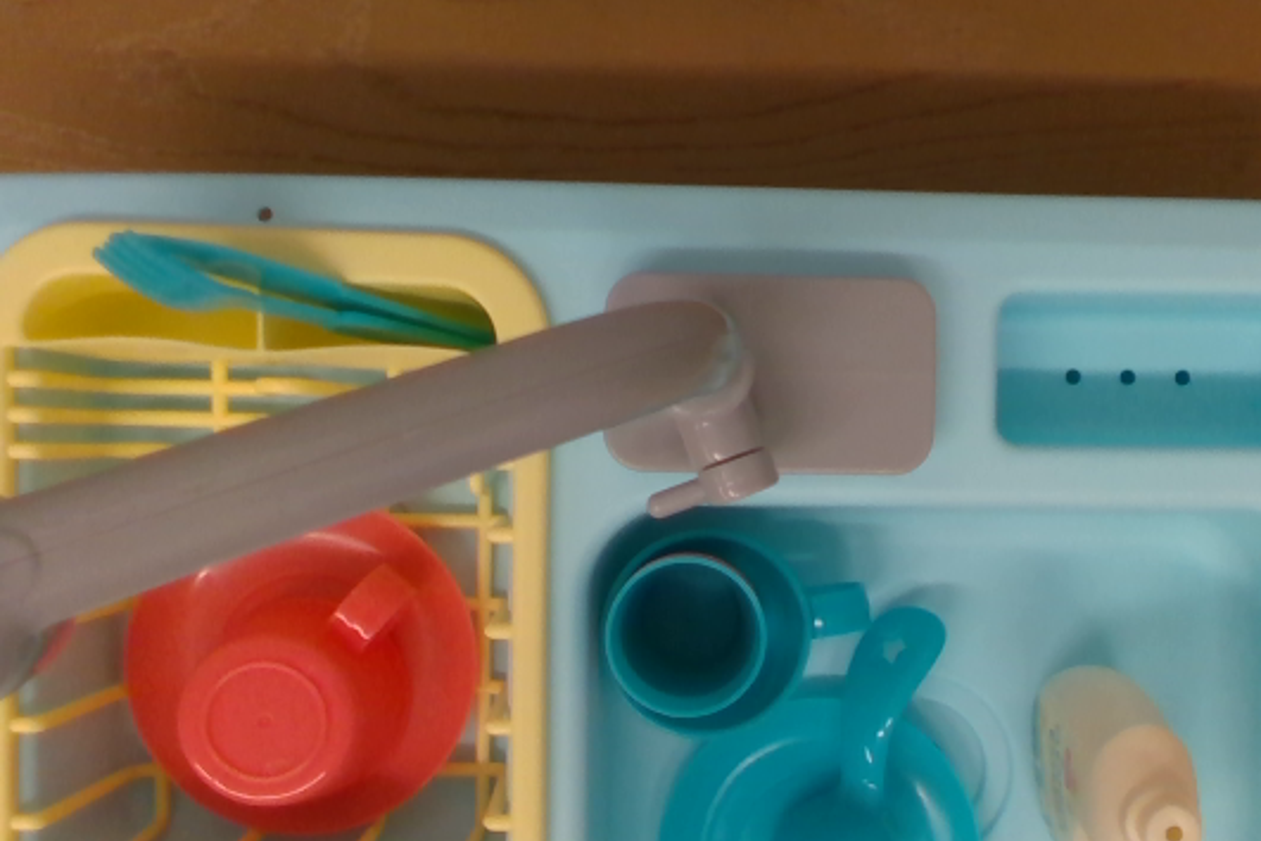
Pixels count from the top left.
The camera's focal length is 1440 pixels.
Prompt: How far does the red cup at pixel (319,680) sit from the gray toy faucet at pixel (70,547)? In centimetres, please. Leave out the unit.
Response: 17.3

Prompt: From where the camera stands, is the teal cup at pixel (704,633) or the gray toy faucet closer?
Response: gray toy faucet

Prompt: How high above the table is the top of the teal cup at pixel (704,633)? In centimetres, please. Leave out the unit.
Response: 11.7

